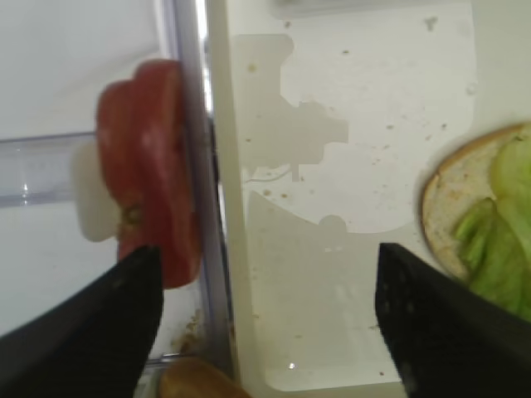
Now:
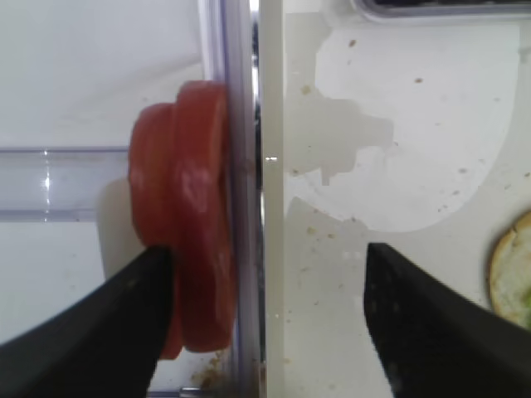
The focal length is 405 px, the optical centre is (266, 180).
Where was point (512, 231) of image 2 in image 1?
[436, 175]
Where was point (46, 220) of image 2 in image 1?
[25, 203]
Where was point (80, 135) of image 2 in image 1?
[52, 123]
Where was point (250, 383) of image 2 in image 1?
[226, 342]
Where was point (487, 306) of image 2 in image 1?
[425, 247]
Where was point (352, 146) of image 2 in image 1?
[293, 114]
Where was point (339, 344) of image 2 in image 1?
[302, 296]
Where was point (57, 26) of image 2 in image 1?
[26, 26]
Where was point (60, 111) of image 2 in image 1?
[33, 102]
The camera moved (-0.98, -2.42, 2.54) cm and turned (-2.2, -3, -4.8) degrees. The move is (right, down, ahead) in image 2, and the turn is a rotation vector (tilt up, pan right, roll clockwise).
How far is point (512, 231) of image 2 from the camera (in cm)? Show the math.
In image 1: (436, 175)
Lens distortion: small
Corrected for the turn = (436, 175) rotated by (2.2, 3, 4.8) degrees = (462, 175)
Disparity in y = 175 - 231 = -56 px
Pixels from centre = 175 - 180 = -5 px
Depth = (focal length · move down - pixels from centre · move ahead) / disparity = (405 · (-2.42) - (-5) · 2.54) / (-56) = (-980.1 - (-12.7)) / (-56) = -967.4 / (-56) = 17.3 cm
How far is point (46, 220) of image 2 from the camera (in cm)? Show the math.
In image 1: (25, 203)
Lens distortion: small
Corrected for the turn = (25, 203) rotated by (2.2, 3, 4.8) degrees = (53, 168)
Disparity in y = 168 - 220 = -52 px
Pixels from centre = 168 - 180 = -12 px
Depth = (focal length · move down - pixels from centre · move ahead) / disparity = (405 · (-2.42) - (-12) · 2.54) / (-52) = (-980.1 - (-30.48)) / (-52) = -949.62 / (-52) = 18.3 cm
